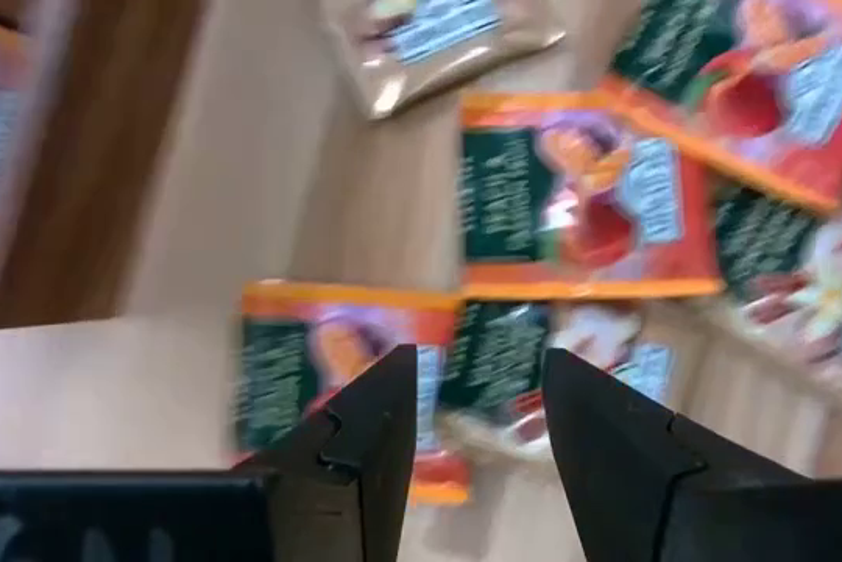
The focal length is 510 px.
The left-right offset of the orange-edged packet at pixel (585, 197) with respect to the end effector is 3.3 centimetres right.
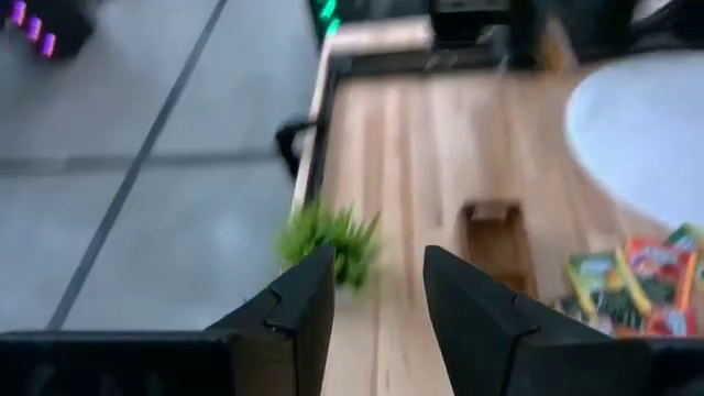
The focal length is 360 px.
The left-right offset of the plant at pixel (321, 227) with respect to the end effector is 4.4 centimetres left.
